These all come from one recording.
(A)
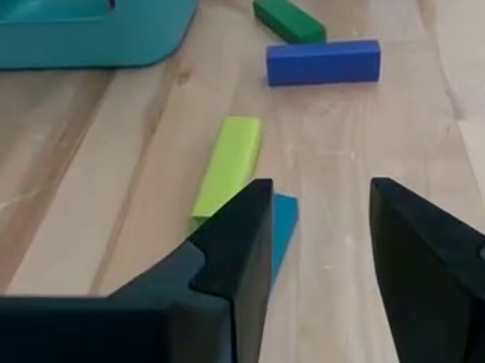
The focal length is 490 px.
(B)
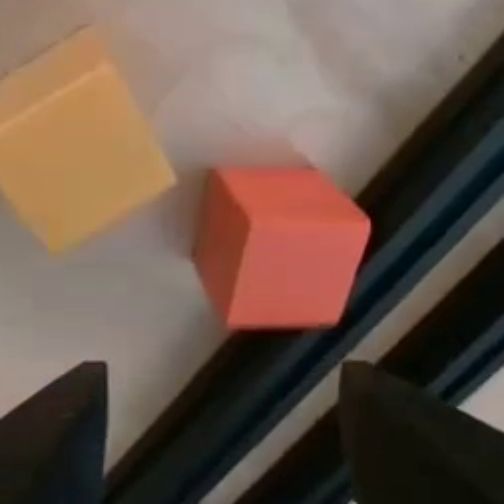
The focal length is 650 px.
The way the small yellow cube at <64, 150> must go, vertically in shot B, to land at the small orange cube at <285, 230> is down.
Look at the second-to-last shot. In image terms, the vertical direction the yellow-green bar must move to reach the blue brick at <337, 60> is up.
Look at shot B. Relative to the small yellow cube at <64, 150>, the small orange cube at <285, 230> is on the right in the image.
